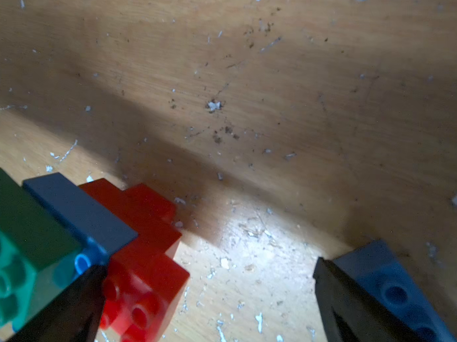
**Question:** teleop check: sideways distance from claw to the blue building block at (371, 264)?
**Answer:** Right by 7.1 centimeters

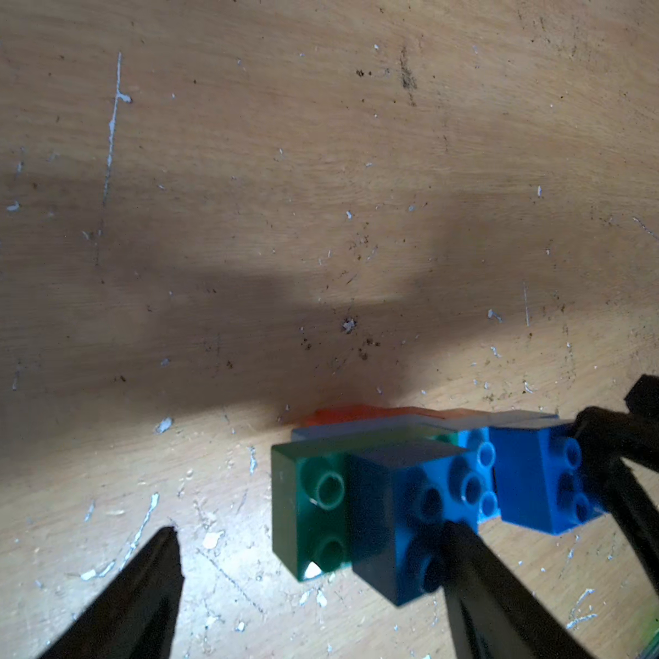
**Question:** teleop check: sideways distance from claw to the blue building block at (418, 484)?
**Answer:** Right by 2.6 centimeters

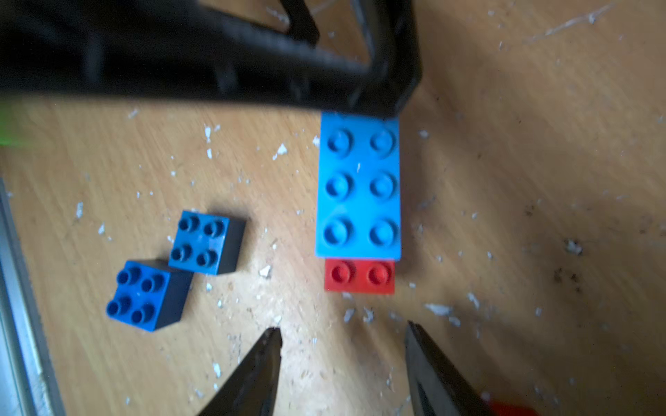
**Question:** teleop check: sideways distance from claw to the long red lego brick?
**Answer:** Right by 0.7 centimeters

